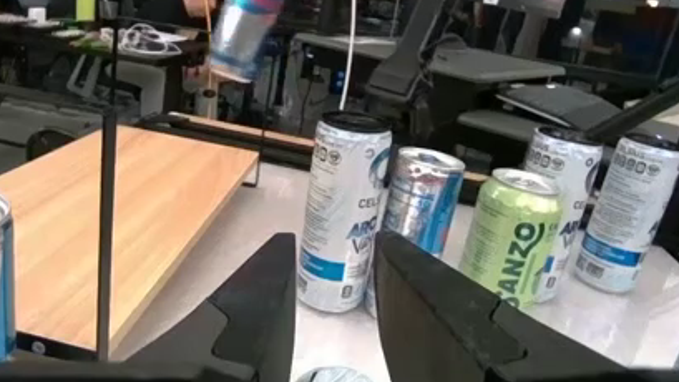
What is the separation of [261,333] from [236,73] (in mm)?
431

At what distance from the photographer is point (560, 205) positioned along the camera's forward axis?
43.9cm

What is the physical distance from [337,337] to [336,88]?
887mm

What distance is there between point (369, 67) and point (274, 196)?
530 millimetres

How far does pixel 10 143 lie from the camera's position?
2.80m

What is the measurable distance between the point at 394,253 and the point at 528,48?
355.3 centimetres

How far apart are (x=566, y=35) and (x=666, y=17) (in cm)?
54.4

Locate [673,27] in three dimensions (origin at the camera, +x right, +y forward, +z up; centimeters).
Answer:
(198.3, 337.0, 98.6)

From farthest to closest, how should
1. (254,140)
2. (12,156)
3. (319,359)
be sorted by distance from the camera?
1. (12,156)
2. (254,140)
3. (319,359)

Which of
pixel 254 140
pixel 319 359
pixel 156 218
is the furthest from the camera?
pixel 254 140

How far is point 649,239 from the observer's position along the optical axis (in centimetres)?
56.3

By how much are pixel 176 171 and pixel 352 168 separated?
0.23m

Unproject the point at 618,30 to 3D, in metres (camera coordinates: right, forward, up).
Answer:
(1.699, 3.428, 0.990)

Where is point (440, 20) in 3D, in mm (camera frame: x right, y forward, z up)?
(130, 707, 223)

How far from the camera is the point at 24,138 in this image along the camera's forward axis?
9.670 ft

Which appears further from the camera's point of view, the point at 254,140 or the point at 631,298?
the point at 254,140

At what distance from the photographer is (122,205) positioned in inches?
17.39

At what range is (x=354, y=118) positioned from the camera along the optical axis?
411 millimetres

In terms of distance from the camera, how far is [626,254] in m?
0.56

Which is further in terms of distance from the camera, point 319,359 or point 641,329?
point 641,329

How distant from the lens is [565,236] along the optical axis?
494 mm

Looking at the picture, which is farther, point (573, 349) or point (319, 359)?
point (319, 359)

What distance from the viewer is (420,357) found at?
3.17 inches
